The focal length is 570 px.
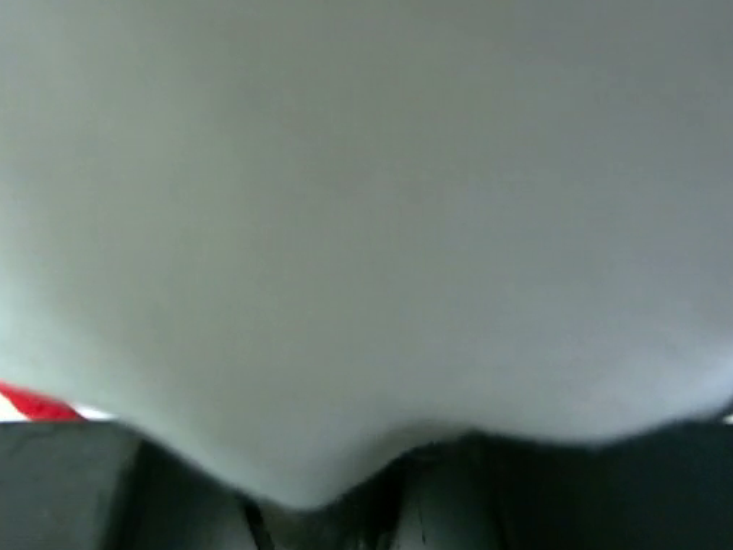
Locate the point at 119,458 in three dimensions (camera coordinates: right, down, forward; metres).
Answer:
(-0.015, 0.011, 0.033)

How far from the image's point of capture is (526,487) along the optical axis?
1.30 inches

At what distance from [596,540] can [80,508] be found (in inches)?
1.10

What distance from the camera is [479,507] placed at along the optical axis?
37mm

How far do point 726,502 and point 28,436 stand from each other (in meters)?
0.04

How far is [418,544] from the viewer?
0.06 metres

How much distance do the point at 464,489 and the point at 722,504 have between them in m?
0.01

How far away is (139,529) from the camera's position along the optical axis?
0.04m

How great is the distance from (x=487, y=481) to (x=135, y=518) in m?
0.02

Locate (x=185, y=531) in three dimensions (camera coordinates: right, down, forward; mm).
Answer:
(-15, 22, 48)

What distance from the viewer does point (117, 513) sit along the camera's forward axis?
33 mm

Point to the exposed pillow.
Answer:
[330, 193]

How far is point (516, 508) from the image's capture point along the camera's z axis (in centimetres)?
3.3

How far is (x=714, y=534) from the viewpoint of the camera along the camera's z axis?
0.03 metres

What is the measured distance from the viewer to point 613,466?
34 mm
